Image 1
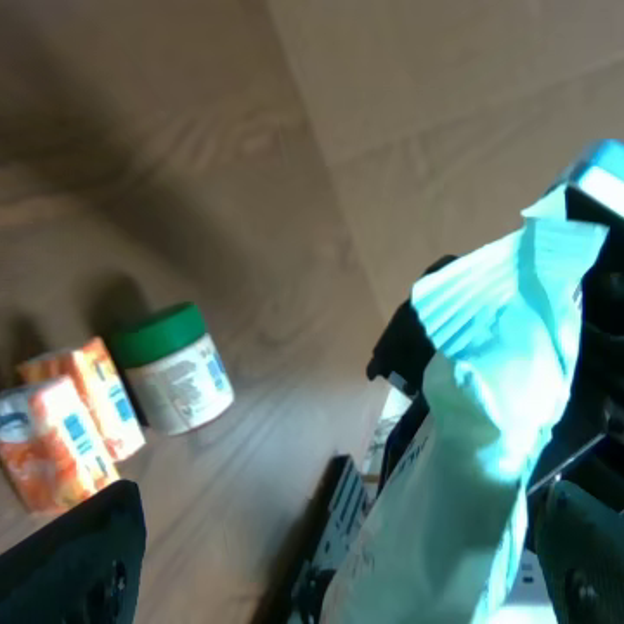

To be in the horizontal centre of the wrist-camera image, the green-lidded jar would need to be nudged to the right.
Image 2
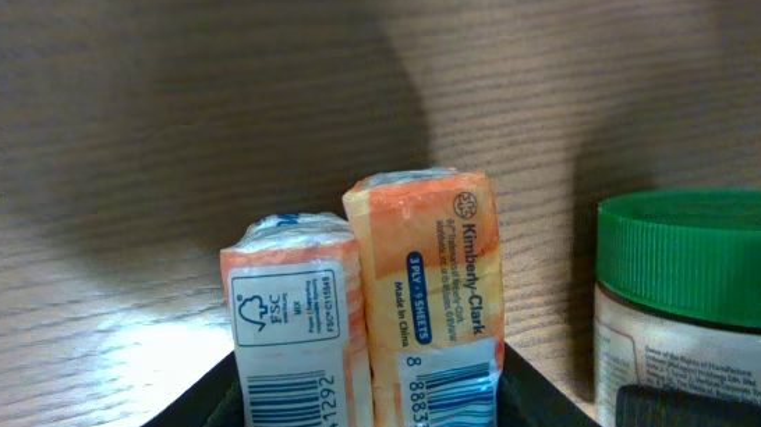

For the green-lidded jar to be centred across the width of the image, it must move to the left.
